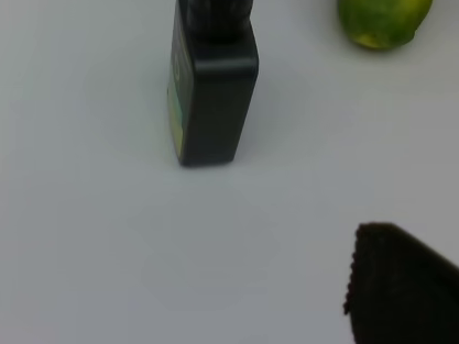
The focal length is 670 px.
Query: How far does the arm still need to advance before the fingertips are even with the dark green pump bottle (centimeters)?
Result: 21.3
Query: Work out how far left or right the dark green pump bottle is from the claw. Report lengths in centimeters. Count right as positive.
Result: 3.8
